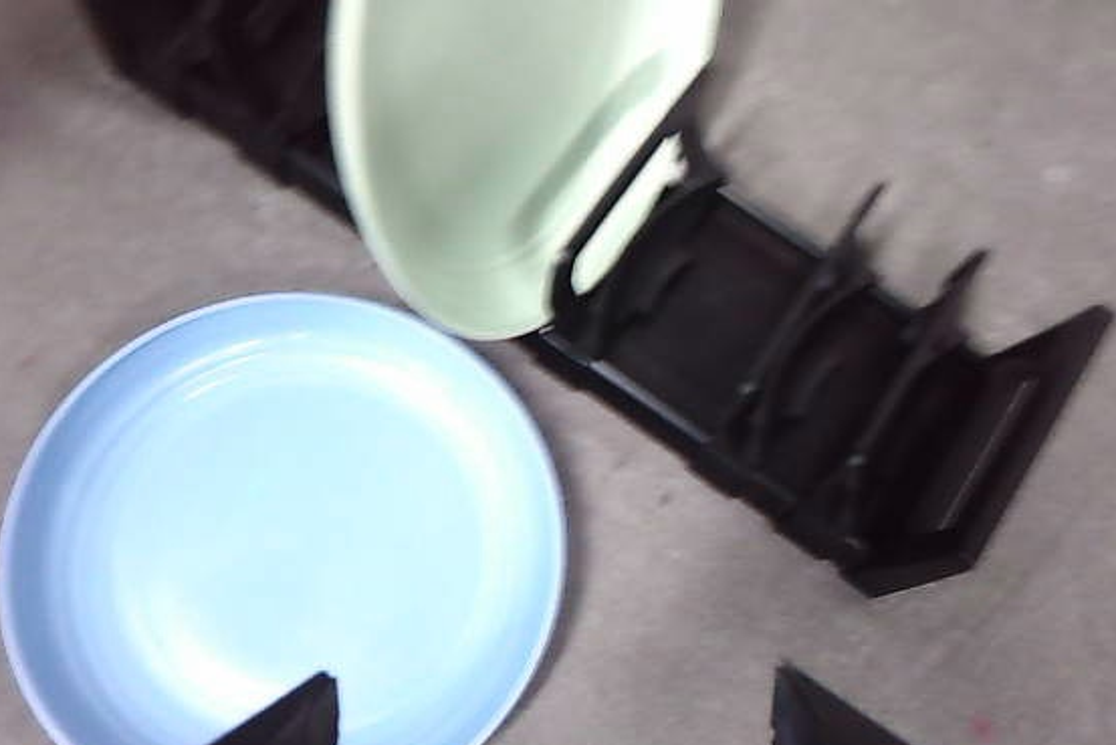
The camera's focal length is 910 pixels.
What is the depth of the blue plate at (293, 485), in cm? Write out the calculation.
Actual span ≈ 20.5 cm
Edges: (7, 509), (557, 600)
Span in the image = √((557 − 7)² + (600 − 509)²) = 557 px
Depth = focal length × actual span / span in the image = 910 × 20.5 / 557 = 33.5 cm
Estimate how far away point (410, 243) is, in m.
0.309
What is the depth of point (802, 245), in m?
0.398
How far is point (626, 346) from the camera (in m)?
0.392
